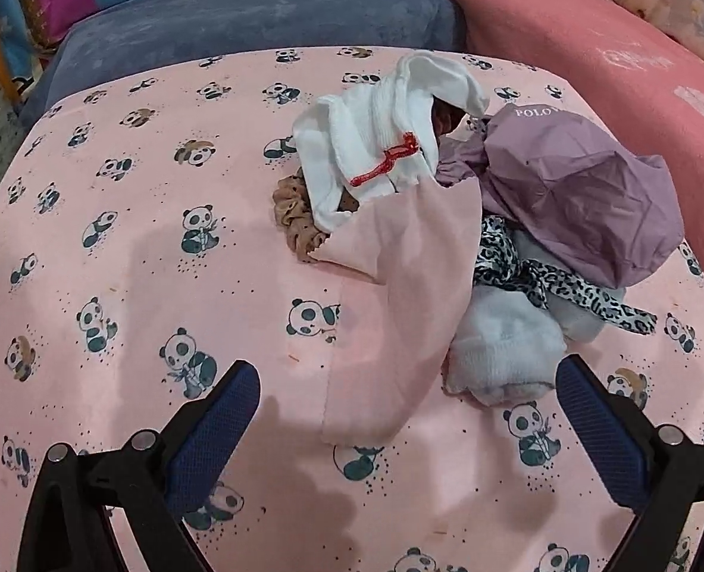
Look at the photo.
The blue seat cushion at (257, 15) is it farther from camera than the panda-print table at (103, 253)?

Yep

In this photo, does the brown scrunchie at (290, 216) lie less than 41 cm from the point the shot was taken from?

Yep

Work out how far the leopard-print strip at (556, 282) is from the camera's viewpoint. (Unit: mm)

152 mm

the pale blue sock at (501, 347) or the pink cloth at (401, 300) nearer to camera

The pale blue sock

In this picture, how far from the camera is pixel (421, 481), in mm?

148 mm

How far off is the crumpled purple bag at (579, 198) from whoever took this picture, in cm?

13.6 cm

